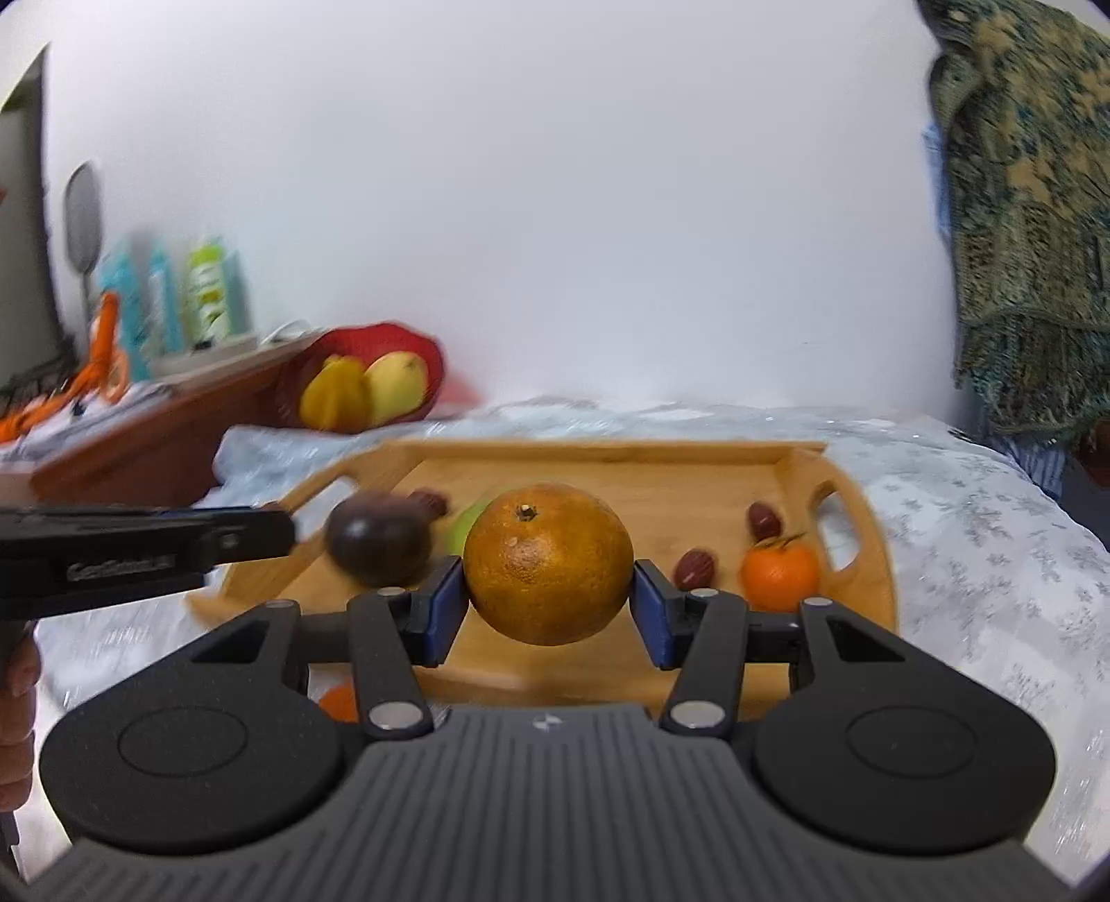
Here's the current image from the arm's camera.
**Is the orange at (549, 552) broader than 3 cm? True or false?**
true

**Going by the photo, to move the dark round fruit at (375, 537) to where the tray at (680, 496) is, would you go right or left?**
right

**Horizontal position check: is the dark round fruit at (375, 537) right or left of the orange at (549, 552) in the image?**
left

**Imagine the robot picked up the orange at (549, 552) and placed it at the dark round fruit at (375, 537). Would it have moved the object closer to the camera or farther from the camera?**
farther

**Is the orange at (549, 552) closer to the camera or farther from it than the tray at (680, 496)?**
closer

